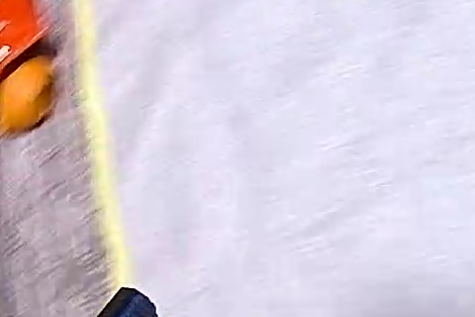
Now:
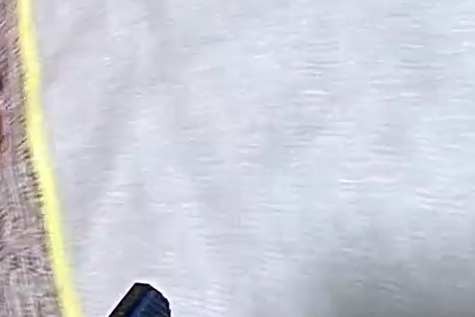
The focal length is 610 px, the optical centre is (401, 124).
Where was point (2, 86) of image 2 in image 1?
[59, 49]
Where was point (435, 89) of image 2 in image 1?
[417, 26]
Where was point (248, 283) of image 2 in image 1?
[263, 186]
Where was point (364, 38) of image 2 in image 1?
out of view
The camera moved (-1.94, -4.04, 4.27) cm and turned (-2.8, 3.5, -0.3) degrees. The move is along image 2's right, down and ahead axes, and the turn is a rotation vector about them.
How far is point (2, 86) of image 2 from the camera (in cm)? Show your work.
Same point in image 1: (59, 49)
Lens distortion: too large to triangulate
Depth by eye ≈ 25.9 cm
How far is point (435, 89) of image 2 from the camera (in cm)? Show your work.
Same point in image 1: (417, 26)
Lens distortion: small
With the camera's turn undone = (417, 26) rotated by (2.8, -3.5, 0.3) degrees = (380, -5)
Disparity in y = -5 − 89 = -94 px
Pixels from centre = -5 − 124 = -129 px
Depth = (focal length × move down − pixels from centre × move ahead) / disparity = (610 × (-4.04) − (-129) × 4.27) / (-94) = (-2464.4 − (-550.83)) / (-94) = -1913.57 / (-94) = 20.4 cm
